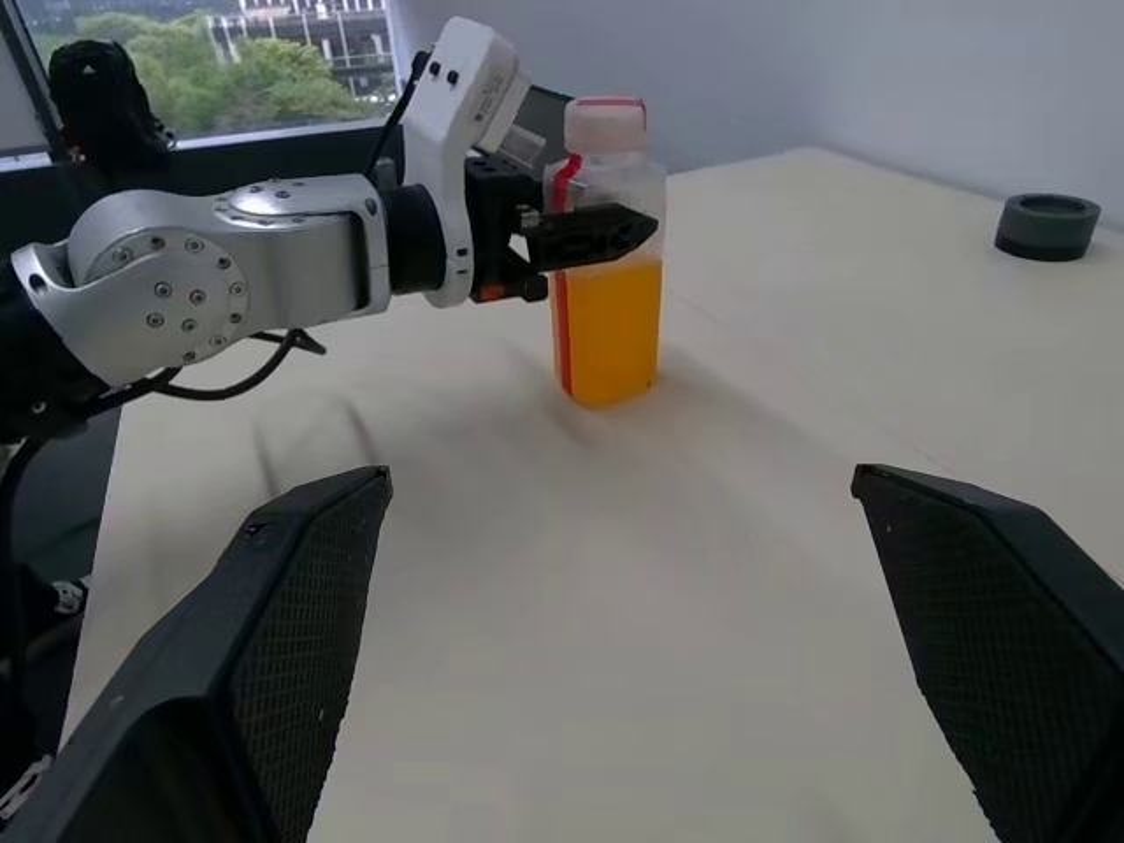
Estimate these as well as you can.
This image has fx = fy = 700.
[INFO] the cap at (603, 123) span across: 3.8 cm.
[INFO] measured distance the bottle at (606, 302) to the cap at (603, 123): 8.9 cm.
